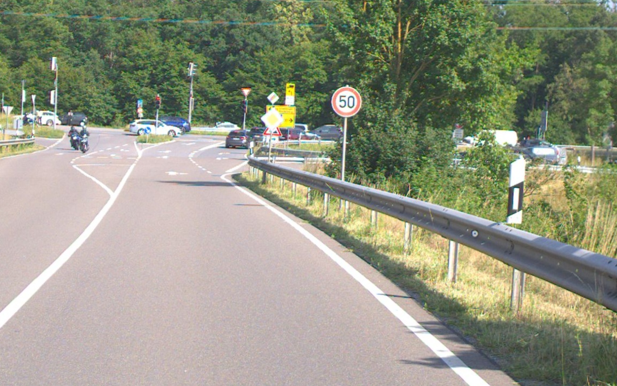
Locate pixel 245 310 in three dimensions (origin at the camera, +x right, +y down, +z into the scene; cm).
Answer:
(-54, 99, 1573)

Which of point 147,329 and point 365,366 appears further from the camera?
point 147,329

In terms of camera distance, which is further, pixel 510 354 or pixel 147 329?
pixel 147 329

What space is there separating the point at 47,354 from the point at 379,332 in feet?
9.39

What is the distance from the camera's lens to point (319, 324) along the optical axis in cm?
1463

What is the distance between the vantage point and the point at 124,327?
46.6 ft

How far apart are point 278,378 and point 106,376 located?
1.06 meters

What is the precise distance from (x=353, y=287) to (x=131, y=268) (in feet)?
9.48

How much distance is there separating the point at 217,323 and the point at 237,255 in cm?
817

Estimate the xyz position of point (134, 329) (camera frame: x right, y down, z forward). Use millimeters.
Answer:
(-1323, 1029, 14046)

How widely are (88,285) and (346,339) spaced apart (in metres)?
5.20

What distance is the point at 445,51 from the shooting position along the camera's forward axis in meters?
48.5

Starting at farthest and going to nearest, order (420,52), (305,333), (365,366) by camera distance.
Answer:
(420,52) → (305,333) → (365,366)

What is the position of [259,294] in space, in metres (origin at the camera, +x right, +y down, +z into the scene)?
(-0.45, 0.94, 17.20)

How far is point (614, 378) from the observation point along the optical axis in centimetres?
1131

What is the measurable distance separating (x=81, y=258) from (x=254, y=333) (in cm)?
801

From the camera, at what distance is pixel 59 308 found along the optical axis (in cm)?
1560

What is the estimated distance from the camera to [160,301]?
53.7ft

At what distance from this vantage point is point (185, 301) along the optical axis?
16.4 metres

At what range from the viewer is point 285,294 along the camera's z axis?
17.2m

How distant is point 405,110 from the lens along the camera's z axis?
4891 cm

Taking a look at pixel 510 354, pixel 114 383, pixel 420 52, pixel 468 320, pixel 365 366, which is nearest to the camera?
pixel 114 383

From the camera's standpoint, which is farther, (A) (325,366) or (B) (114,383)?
(A) (325,366)
